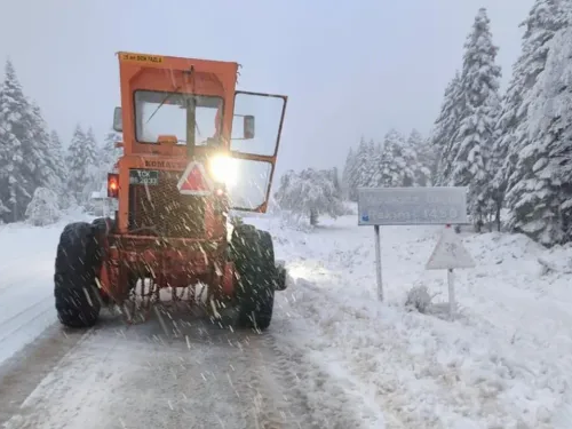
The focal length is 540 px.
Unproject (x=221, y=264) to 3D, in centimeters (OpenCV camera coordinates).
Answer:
(-72, 56, 608)

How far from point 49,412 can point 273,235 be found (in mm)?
22846

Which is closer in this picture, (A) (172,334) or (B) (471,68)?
(A) (172,334)

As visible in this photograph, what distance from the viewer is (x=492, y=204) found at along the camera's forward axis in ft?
94.5

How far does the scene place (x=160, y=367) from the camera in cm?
487

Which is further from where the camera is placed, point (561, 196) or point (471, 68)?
point (471, 68)

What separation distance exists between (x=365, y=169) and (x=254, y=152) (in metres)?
66.3

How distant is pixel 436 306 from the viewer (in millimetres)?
9025

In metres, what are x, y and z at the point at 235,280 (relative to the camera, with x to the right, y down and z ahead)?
(-0.57, 0.74, 6.10)

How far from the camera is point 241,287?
6.09 meters

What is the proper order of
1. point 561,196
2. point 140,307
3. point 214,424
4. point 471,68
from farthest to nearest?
1. point 471,68
2. point 561,196
3. point 140,307
4. point 214,424

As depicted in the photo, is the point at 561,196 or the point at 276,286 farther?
the point at 561,196

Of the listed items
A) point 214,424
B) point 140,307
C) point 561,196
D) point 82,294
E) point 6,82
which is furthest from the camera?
point 6,82

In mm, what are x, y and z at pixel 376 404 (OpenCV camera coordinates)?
(665, 1389, 3963)

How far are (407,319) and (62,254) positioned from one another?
399 centimetres

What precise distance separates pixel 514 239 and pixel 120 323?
55.6 ft

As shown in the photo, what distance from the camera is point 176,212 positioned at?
6.36 m

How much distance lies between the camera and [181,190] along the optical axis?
6.18m

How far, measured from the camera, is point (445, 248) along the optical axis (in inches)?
337

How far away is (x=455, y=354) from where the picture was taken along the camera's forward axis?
4746 millimetres

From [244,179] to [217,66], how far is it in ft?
4.57

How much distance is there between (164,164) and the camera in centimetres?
637

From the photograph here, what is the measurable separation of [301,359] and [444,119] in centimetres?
3479
